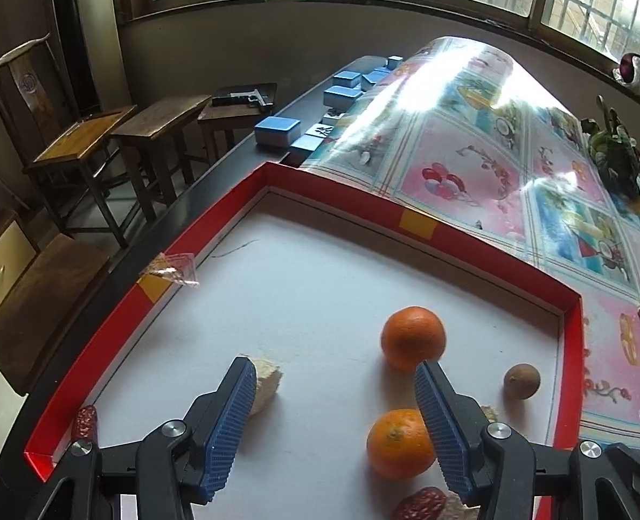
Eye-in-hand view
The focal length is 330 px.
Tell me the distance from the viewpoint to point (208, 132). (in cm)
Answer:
About 108.6 cm from the camera.
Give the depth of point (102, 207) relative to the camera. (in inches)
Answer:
Somewhere near 42.7 in.
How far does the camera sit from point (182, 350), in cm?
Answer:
It's 17.5 cm away.
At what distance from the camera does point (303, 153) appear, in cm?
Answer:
Roughly 30.9 cm from the viewpoint.
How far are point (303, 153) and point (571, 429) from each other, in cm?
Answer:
31.0 cm or so.
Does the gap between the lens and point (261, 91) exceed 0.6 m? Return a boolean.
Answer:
True
